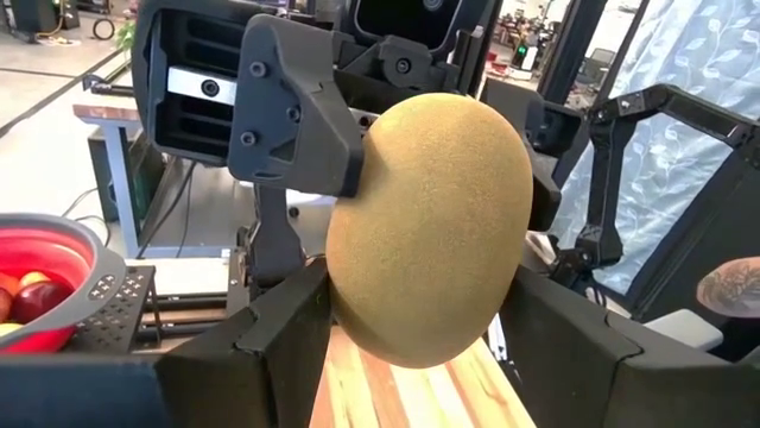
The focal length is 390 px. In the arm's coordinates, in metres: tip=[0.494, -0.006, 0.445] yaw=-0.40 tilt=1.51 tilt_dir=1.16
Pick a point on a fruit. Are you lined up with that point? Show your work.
Fruit: at (40, 296)
Spot straight below the gripper: (417, 284)
Gap right in the picture ≈ -0.318 m
Gap up in the picture ≈ 0.214 m (measured in the arm's xy plane; from this camera angle, the point appears below the landing spot)
Picture right, in the arm's axes = (cos(yaw), sin(yaw)) = (cos(-0.40), sin(-0.40)) = (0.921, -0.389)
Picture up, in the arm's axes = (-sin(yaw), cos(yaw)) = (0.389, 0.921)
Move = gap right · picture right + gap up · picture up = -0.318 · (0.921, -0.389) + 0.214 · (0.389, 0.921) = (-0.210, 0.321) m
New position = tip + move = (0.494, -0.006) + (-0.210, 0.321) = (0.284, 0.315) m
Length of the move = √((-0.210)² + 0.321²) = 0.384 m
Lined up (within 0.02 m)? 0.384 ≥ 0.02, so no
